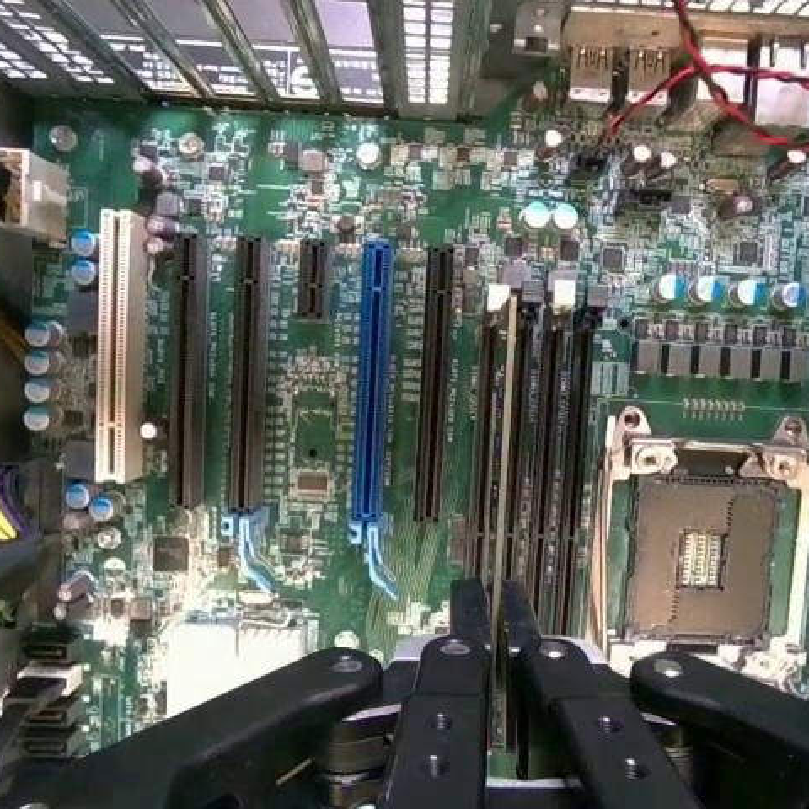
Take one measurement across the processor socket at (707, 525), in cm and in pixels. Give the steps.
Real size ≈ 7.2 cm
Edge pixels: (701, 645), (713, 439)
Size in pixels = √((713 − 701)² + (645 − 439)²) = 206 px
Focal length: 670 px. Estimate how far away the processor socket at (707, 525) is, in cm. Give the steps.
Distance = focal length × real size ÷ size in pixels = 670 × 7.2 ÷ 206 = 23.4 cm
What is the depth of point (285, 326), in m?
0.219
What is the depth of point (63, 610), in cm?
21.2
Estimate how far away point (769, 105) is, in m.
0.188
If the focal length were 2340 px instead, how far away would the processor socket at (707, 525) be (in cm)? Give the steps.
Distance = focal length × real size ÷ size in pixels = 2340 × 7.2 ÷ 206 = 81.8 cm
